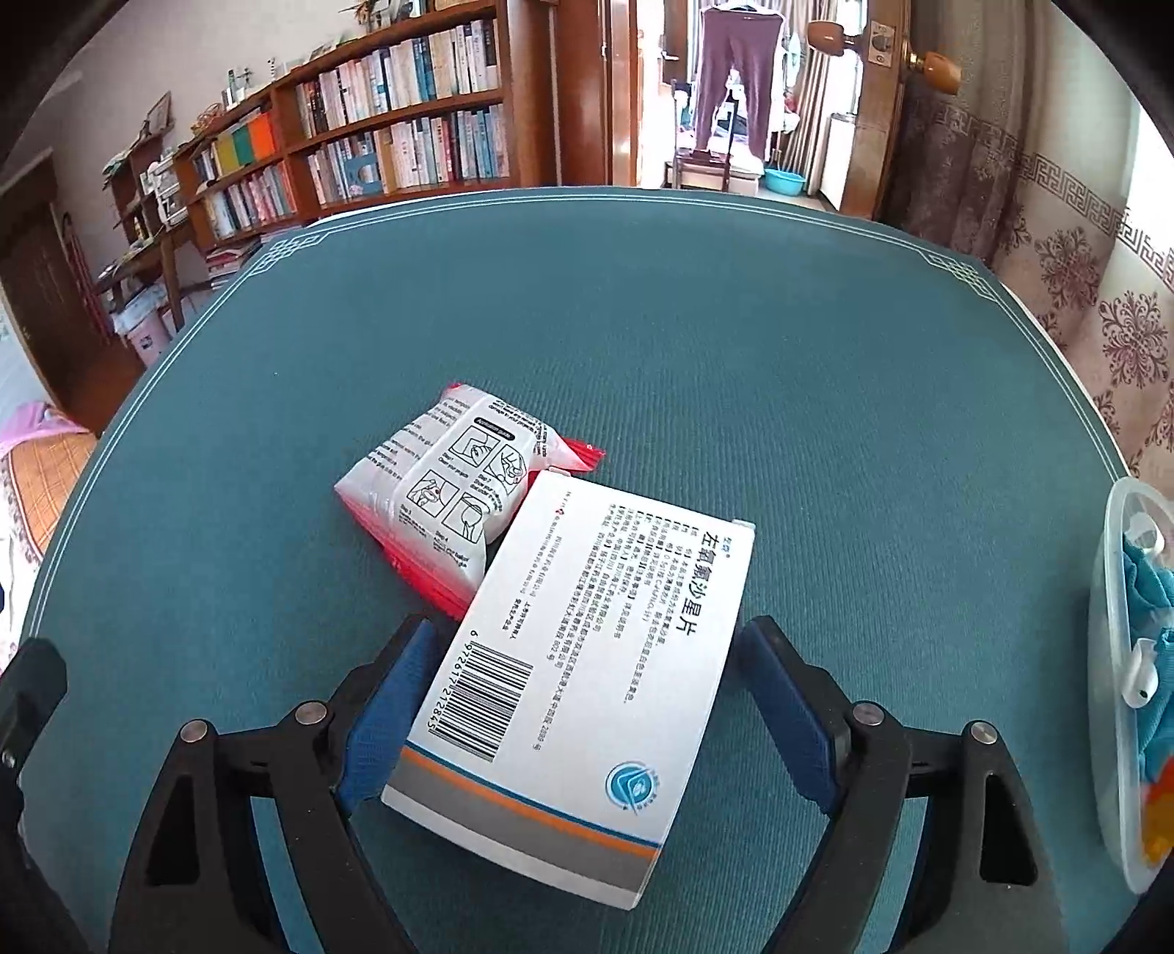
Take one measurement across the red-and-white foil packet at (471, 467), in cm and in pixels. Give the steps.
Physical size ≈ 5.8 cm
Edge pixels: (390, 560), (521, 411)
Size in the image = √((521 − 390)² + (560 − 411)²) = 198 px
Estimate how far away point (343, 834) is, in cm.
4.3
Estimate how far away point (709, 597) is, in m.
0.101
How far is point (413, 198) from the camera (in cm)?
98.0
